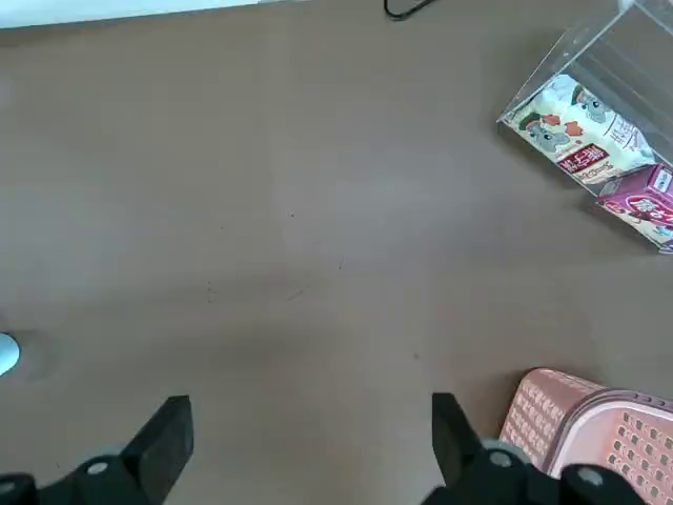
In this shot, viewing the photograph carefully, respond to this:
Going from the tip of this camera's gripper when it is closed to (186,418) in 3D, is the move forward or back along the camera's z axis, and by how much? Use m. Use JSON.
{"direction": "back", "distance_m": 0.021}

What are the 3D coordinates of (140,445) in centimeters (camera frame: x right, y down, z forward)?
(-5.3, 5.1, 10.8)

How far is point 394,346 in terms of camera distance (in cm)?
60.6

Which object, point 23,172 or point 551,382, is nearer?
point 551,382

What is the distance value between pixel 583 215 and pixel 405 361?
340 mm

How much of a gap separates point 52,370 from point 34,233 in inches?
8.13

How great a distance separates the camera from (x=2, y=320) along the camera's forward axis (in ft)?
1.960

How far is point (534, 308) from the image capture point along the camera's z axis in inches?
23.80

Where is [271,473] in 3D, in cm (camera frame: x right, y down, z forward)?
(-10.0, 33.4, 61.5)

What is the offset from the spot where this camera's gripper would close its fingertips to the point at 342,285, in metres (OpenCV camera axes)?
(0.015, -0.009, 0.445)

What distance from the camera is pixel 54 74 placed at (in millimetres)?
581

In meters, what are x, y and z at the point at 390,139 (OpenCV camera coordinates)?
(0.076, -0.167, 0.590)

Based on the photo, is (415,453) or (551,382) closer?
(551,382)

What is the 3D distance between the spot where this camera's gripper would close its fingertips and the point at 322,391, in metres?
0.478

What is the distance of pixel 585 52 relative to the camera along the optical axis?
0.470 meters

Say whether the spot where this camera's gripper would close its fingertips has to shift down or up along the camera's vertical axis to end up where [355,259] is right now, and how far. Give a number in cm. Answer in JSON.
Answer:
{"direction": "up", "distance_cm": 4.7}

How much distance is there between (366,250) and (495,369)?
0.265 metres

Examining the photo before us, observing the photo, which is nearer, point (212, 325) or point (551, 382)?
point (551, 382)

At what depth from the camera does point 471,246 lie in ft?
1.965

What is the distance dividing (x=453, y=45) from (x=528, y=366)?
0.486 m

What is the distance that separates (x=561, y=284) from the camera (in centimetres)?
60.3

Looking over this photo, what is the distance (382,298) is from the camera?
0.602 m

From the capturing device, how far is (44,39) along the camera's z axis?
57.9 cm

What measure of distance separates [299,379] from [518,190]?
1.403ft

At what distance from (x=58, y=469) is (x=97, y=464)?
2.264ft
